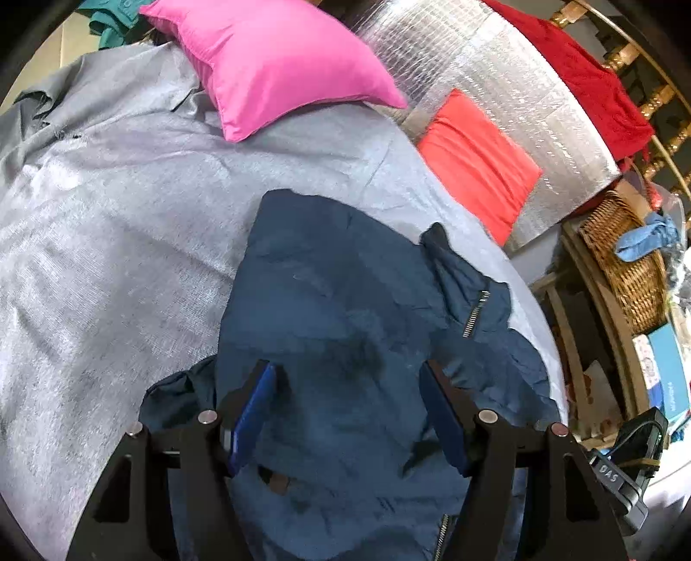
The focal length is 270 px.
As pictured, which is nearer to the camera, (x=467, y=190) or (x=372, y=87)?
(x=372, y=87)

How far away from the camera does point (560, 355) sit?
2.498 feet

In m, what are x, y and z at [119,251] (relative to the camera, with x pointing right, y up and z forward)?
(-0.163, 0.032, 0.138)

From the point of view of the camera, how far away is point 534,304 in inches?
24.89

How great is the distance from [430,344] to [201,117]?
41.2cm

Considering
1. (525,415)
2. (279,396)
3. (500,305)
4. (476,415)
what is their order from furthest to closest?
(500,305) > (525,415) > (279,396) > (476,415)

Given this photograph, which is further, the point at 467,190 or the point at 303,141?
the point at 467,190

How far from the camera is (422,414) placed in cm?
15.1

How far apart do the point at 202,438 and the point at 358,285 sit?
0.142 meters

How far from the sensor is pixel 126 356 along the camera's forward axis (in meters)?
0.115

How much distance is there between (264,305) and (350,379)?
0.063m

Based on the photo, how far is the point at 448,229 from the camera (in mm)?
459

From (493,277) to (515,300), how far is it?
0.073 m

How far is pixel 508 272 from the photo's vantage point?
59.3 cm

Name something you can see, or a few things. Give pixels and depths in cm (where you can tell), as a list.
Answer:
- navy-blue padded zip jacket (346, 328): 15.6 cm
- grey-covered bed (108, 216)

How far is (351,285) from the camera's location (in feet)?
0.588

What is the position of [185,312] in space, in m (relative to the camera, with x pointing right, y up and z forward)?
(-0.106, -0.011, 0.152)

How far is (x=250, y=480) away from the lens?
110mm
